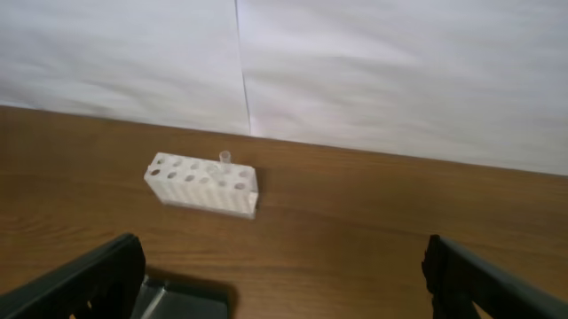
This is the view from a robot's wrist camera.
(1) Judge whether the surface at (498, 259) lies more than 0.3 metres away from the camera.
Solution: yes
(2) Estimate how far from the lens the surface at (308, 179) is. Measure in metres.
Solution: 0.575 metres
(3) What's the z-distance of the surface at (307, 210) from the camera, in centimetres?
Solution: 53.4 centimetres
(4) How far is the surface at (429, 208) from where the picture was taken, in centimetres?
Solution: 53.4 centimetres
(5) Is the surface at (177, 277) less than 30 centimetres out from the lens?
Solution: no
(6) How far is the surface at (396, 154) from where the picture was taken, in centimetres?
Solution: 60.8 centimetres
